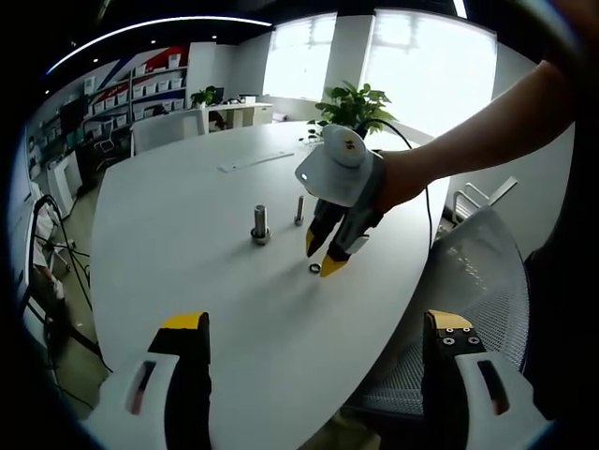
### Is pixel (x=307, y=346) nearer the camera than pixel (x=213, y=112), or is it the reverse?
pixel (x=307, y=346)

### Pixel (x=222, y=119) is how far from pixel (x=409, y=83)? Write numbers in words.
ten feet

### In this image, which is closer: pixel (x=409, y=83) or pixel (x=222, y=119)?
pixel (x=409, y=83)

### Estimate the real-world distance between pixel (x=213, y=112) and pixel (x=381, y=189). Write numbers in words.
twelve feet

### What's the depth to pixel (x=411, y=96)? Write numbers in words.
seven feet

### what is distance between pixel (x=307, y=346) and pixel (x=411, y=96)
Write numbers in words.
ten feet

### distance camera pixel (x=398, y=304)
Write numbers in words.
one foot

